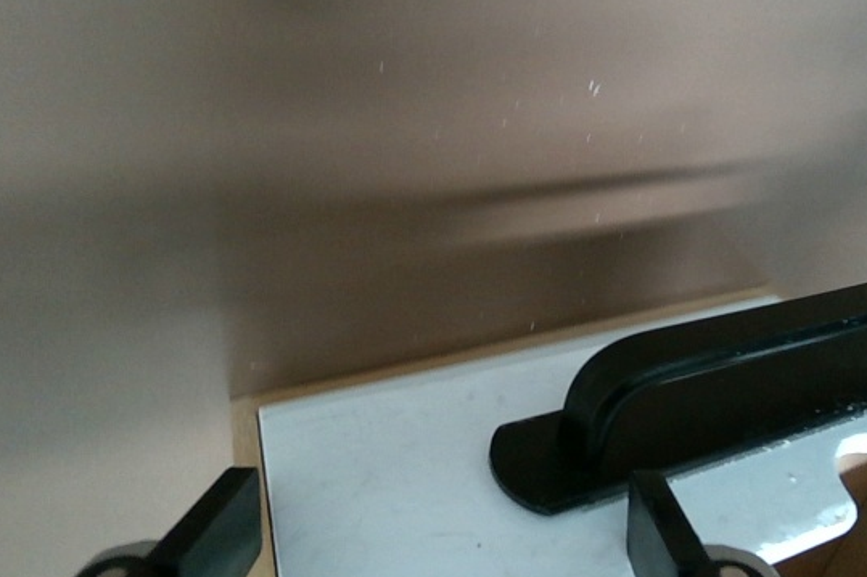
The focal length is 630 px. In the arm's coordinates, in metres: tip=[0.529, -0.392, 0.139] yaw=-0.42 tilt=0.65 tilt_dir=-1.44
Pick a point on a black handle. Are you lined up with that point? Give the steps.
Black handle: pixel (769, 372)
Going straight down, the gripper lands at: (335, 212)
Offset right in the image ~ 0.149 m
Offset up in the image ~ -0.049 m
Image right, in the arm's axes = (cos(yaw), sin(yaw)) = (cos(-0.42), sin(-0.42)) = (0.913, -0.408)
Image up, in the arm's axes = (-sin(yaw), cos(yaw)) = (0.408, 0.913)
Move = offset right * image right + offset up * image up = 0.149 * (0.913, -0.408) + (-0.049) * (0.408, 0.913) = (0.116, -0.106) m
Target = tip + move = (0.529, -0.392) + (0.116, -0.106) = (0.645, -0.498) m
Length of the move = sqrt(0.116**2 + (-0.106)**2) = 0.157 m
Lined up (within 0.02 m)? 0.157 >= 0.02, so no
